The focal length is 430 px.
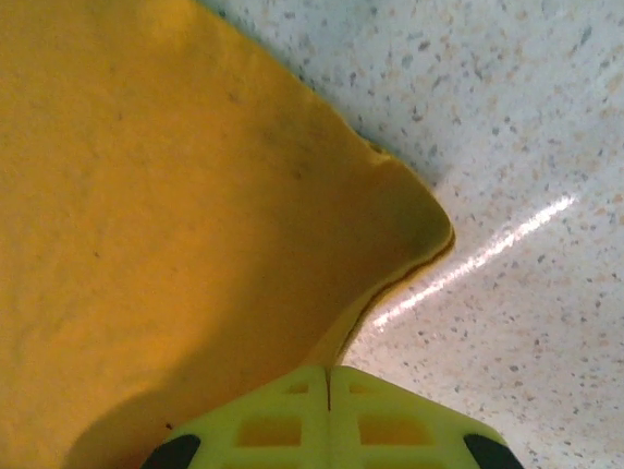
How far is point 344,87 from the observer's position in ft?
0.46

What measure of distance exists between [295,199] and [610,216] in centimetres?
11.1

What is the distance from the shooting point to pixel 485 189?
0.15 m

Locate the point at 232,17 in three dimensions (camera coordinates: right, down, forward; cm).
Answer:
(-2.6, -7.0, 13.7)

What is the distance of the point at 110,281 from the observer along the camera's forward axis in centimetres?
21.7

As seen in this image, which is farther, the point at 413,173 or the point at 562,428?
the point at 562,428

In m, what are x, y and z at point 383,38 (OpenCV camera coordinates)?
(0.022, -0.060, 0.129)

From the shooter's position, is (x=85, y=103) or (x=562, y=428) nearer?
(x=85, y=103)

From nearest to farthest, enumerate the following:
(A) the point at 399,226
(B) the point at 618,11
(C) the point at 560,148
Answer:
(B) the point at 618,11, (C) the point at 560,148, (A) the point at 399,226

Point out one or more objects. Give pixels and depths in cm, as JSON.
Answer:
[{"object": "shirt", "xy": [137, 181], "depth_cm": 18.1}]

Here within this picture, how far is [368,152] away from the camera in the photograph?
14.7cm

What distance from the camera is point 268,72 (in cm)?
14.2

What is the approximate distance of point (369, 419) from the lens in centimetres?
7.1

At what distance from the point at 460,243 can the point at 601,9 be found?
84mm

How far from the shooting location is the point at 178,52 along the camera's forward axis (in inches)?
5.69

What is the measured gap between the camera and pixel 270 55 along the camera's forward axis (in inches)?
5.50

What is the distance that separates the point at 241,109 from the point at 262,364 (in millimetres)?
129

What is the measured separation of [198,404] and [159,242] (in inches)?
4.25
